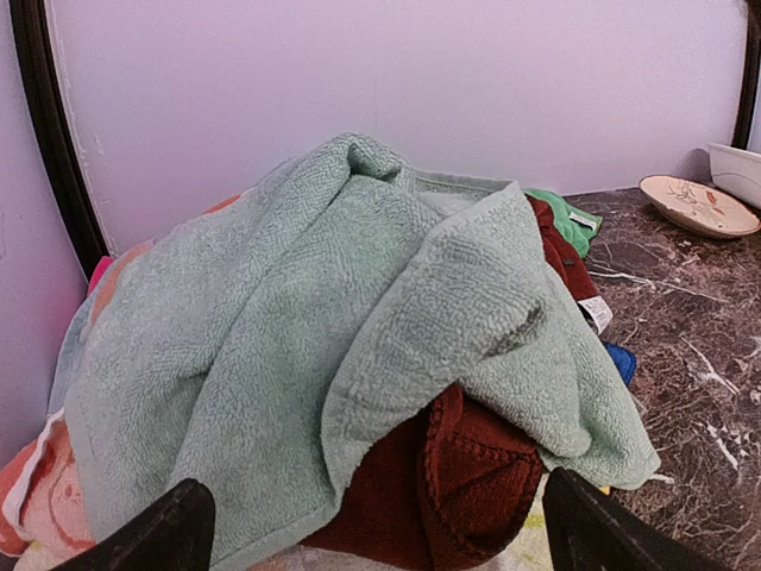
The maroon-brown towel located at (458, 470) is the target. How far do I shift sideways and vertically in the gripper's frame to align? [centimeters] 3.3 cm right, then 4.3 cm down
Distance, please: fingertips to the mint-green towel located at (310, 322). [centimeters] 6.9 cm
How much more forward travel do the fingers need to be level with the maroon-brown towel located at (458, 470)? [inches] 1.8 in
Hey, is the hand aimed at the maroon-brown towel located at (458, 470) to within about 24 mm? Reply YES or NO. NO
